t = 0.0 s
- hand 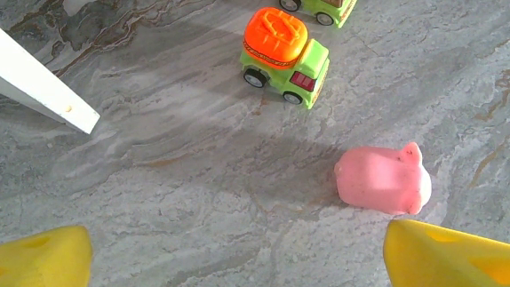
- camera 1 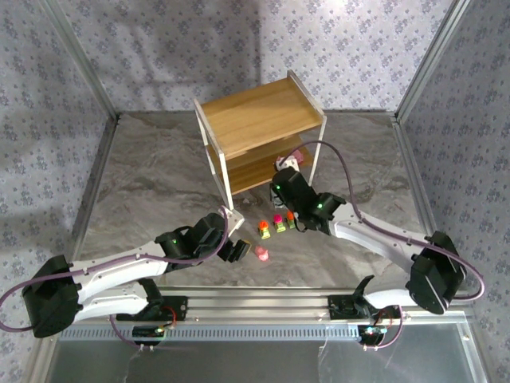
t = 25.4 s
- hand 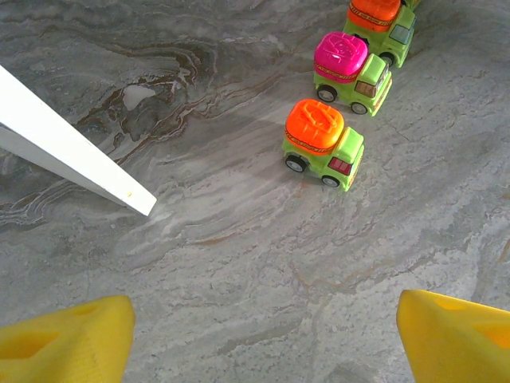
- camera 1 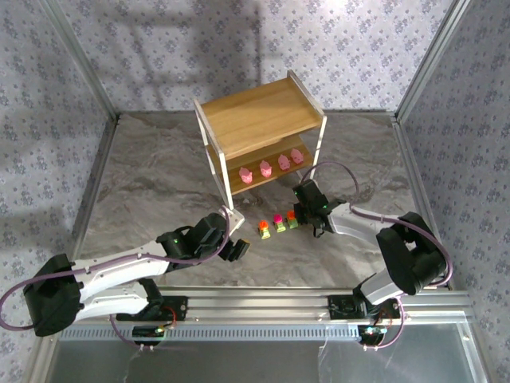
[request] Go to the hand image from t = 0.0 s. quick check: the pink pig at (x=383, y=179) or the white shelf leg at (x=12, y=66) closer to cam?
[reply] white shelf leg
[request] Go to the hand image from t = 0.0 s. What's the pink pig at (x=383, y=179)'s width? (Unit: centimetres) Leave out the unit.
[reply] 4.2
